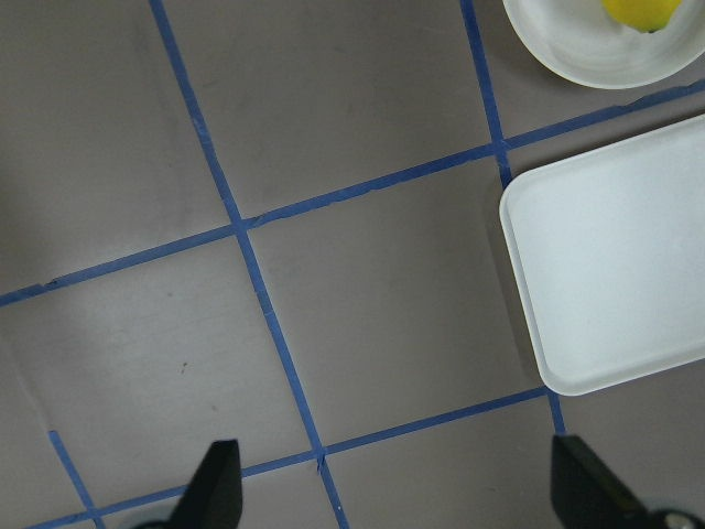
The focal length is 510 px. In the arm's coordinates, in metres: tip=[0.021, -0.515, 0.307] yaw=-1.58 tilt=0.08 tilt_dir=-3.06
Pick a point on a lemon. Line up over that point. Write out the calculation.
Lemon: at (644, 15)
Where the gripper would land: (366, 264)
Gap right in the image ≈ 0.205 m
Gap up in the image ≈ 0.191 m
Image right, in the arm's axes = (cos(yaw), sin(yaw)) = (cos(-1.58), sin(-1.58)) = (-0.009, -1.000)
Image up, in the arm's axes = (-sin(yaw), cos(yaw)) = (1.000, -0.009)
Move = gap right × image right + gap up × image up = 0.205 × (-0.009, -1.000) + 0.191 × (1.000, -0.009) = (0.189, -0.207) m
Target = tip + move = (0.021, -0.515) + (0.189, -0.207) = (0.210, -0.722) m
Distance to move = √(0.189² + (-0.207)²) = 0.280 m
Already lined up (within 0.02 m)? 0.280 ≥ 0.02, so no
